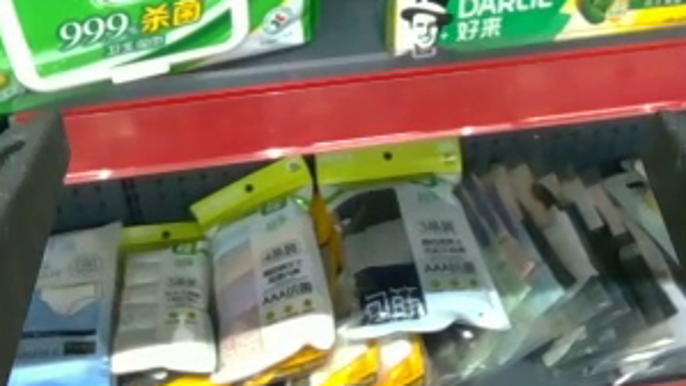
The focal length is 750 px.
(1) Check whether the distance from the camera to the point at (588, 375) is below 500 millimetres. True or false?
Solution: false
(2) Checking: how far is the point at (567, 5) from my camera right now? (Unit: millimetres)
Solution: 432 millimetres
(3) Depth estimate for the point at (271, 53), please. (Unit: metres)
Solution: 0.417 metres
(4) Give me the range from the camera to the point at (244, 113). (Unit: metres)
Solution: 0.409 metres
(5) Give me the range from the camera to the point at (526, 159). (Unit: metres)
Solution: 0.955 metres
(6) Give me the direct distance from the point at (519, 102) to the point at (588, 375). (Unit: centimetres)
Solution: 51.1 centimetres
